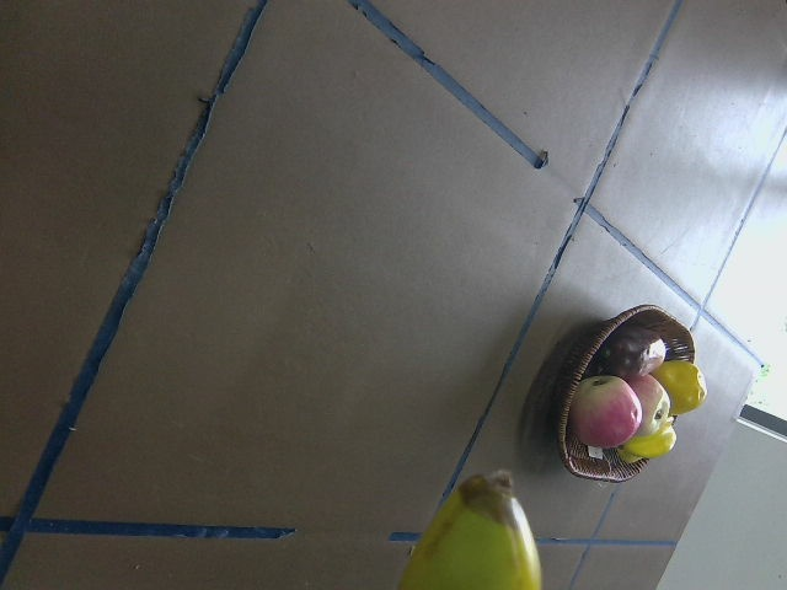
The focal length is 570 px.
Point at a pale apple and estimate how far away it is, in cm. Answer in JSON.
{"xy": [605, 412], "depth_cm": 62.0}
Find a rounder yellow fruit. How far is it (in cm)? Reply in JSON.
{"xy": [681, 377], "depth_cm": 74.5}
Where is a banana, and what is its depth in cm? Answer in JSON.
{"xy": [476, 546], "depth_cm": 13.1}
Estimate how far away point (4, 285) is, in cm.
30.7
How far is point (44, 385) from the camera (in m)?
0.333
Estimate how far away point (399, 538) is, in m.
0.580
